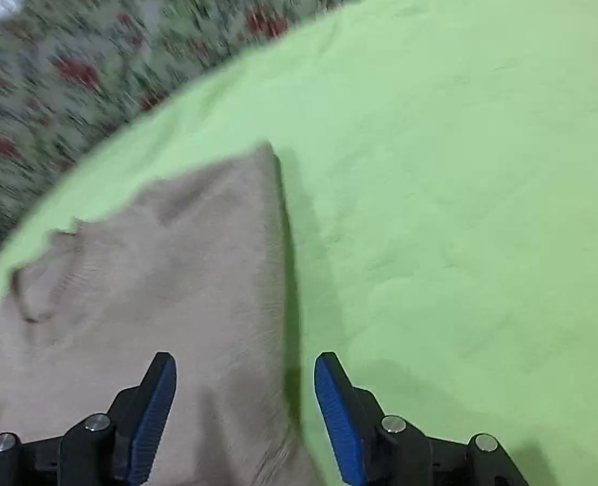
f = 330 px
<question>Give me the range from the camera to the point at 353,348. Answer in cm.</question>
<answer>13.2 cm</answer>
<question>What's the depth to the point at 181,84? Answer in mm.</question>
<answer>304 mm</answer>
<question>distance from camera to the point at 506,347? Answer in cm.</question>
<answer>10.5 cm</answer>
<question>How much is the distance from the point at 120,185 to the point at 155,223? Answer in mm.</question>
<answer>111 mm</answer>
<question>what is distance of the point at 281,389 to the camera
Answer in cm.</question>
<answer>13.1 cm</answer>
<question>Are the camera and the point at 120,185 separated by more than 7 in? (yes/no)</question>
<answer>yes</answer>
